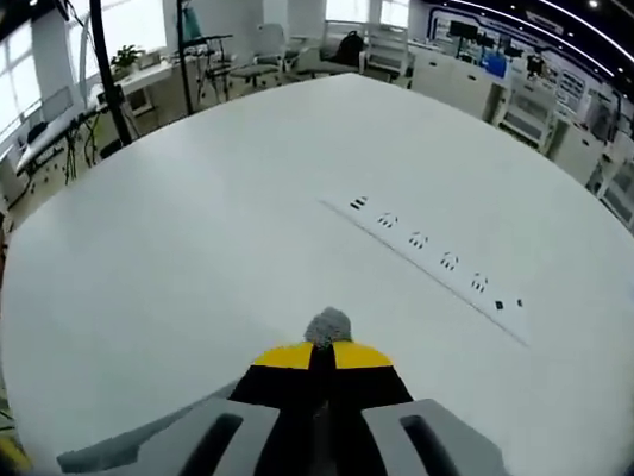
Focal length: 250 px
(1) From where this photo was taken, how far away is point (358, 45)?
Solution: 1.917 meters
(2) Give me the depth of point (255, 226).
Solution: 0.270 meters
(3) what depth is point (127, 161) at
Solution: 0.381 meters
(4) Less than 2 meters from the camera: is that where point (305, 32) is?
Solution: no
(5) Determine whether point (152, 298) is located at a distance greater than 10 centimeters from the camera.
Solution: yes
